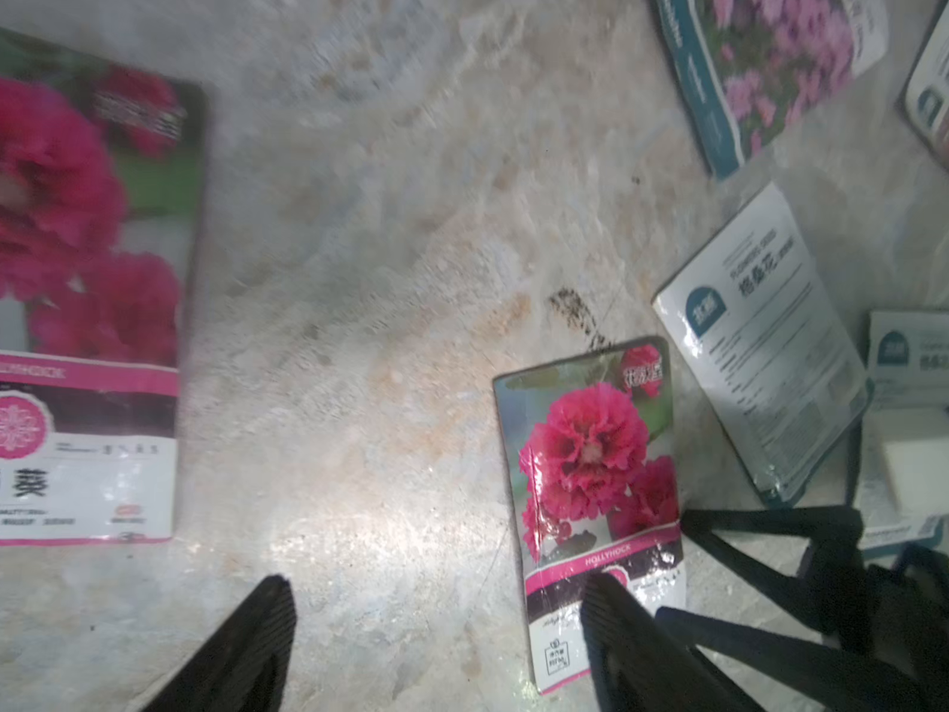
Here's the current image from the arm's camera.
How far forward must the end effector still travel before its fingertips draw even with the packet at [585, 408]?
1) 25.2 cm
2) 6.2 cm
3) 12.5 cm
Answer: 3
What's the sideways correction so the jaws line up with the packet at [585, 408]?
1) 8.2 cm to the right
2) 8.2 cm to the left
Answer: 1
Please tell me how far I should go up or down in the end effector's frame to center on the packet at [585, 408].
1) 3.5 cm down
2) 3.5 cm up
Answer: 1
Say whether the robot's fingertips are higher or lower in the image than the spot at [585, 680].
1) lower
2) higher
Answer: 2
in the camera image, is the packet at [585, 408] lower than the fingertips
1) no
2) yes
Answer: 1
